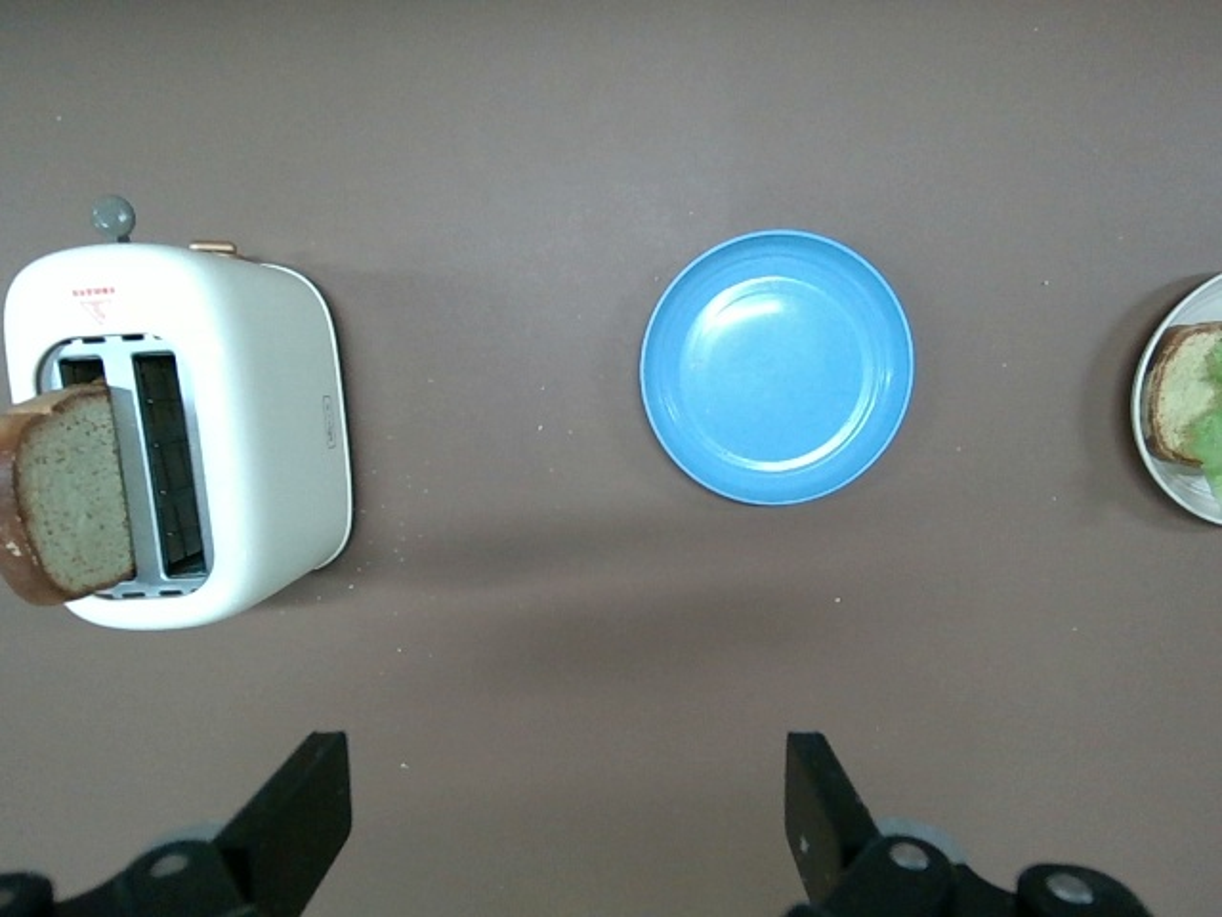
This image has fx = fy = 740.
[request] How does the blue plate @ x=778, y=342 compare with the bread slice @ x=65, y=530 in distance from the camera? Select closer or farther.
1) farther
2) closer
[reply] 1
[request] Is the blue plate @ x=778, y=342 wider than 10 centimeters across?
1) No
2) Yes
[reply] 2
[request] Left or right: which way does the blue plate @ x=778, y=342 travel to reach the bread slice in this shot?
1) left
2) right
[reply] 1
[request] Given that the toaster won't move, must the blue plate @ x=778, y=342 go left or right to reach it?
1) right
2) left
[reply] 2
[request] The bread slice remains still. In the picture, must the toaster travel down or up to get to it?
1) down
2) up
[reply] 1
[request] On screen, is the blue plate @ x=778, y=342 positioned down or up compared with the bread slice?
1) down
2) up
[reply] 2
